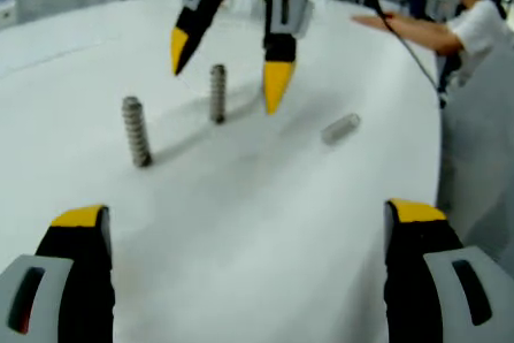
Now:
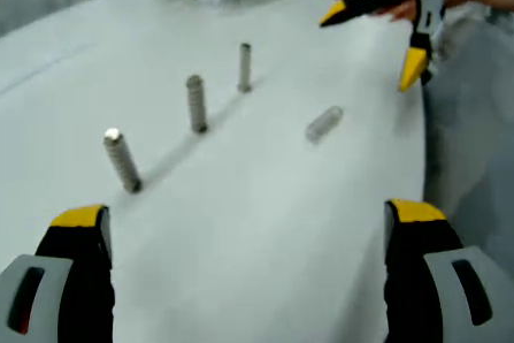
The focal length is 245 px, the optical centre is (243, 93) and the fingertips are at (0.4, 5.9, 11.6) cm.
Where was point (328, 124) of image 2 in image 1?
[345, 130]
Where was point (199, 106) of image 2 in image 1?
[220, 94]
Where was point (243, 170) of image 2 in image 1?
[255, 161]
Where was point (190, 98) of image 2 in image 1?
[212, 85]
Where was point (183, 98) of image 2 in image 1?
[205, 86]
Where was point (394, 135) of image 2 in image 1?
[410, 145]
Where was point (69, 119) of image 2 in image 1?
[88, 97]
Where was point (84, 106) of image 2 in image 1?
[105, 88]
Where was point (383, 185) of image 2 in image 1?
[394, 190]
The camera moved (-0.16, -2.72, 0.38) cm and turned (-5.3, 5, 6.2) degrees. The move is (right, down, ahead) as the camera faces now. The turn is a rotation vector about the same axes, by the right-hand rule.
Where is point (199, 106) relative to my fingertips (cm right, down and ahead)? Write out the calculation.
In image 1: (220, 94)
Lens distortion: small
With the camera's turn undone = (220, 94) rotated by (5.3, -5, -6.2) degrees = (197, 75)
Disparity in y = 75 − 106 = -31 px
Pixels from centre = 75 − 93 = -18 px
Depth = (focal length × move down − pixels from centre × move ahead) / disparity = (245 × (-2.72) − (-18) × 0.38) / (-31) = (-666.4 − (-6.84)) / (-31) = -659.56 / (-31) = 21.3 cm
Right of the camera = (x − centre x) × depth / focal length = (199 − 243) × 21.3 / 245 = -3.8 cm
Down from the camera = (y − centre y) × depth / focal length = (106 − 93) × 21.3 / 245 = 1.1 cm
Offset = (right, down, depth) − fingertips = (-3.8, 1.1, 21.3) − (0.4, 5.9, 11.6) = (-4.2, -4.8, 9.7) cm
Between the fingers? no
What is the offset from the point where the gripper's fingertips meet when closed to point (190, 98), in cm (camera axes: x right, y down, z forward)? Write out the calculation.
In image 1: (212, 85)
Lens distortion: small
With the camera's turn undone = (212, 85) rotated by (5.3, -5, -6.2) degrees = (188, 67)
Disparity in y = 67 − 98 = -31 px
Pixels from centre = 67 − 93 = -26 px
Depth = (focal length × move down − pixels from centre × move ahead) / disparity = (245 × (-2.72) − (-26) × 0.38) / (-31) = (-666.4 − (-9.88)) / (-31) = -656.52 / (-31) = 21.2 cm
Right of the camera = (x − centre x) × depth / focal length = (190 − 243) × 21.2 / 245 = -4.6 cm
Down from the camera = (y − centre y) × depth / focal length = (98 − 93) × 21.2 / 245 = 0.4 cm
Offset = (right, down, depth) − fingertips = (-4.6, 0.4, 21.2) − (0.4, 5.9, 11.6) = (-5.0, -5.5, 9.6) cm
Between the fingers? no
